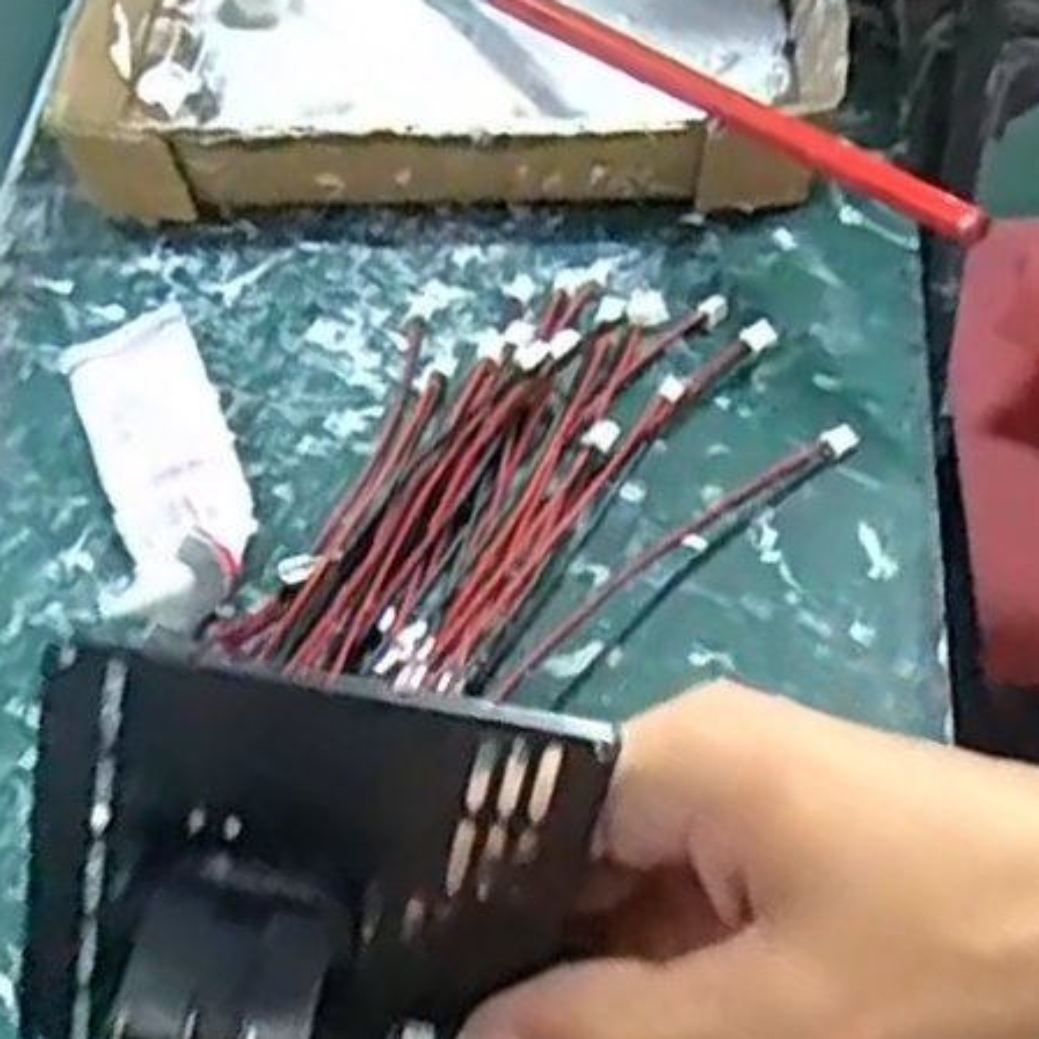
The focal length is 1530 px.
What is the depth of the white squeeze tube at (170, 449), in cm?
40.7
